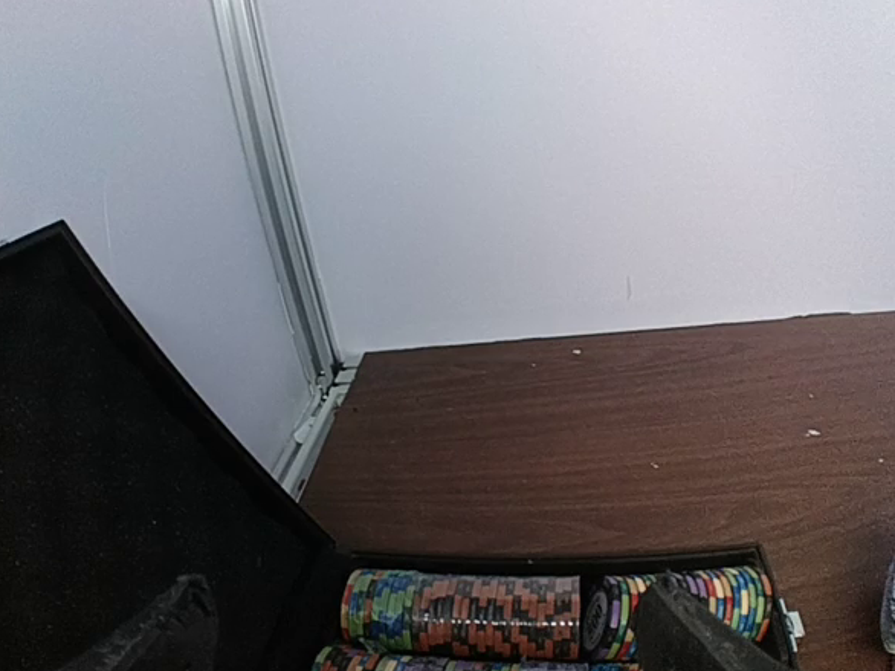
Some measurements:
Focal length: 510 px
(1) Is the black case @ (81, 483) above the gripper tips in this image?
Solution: yes
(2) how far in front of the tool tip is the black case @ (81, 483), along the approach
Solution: 6 cm
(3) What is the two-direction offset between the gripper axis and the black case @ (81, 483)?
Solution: 13 cm left, then 3 cm down
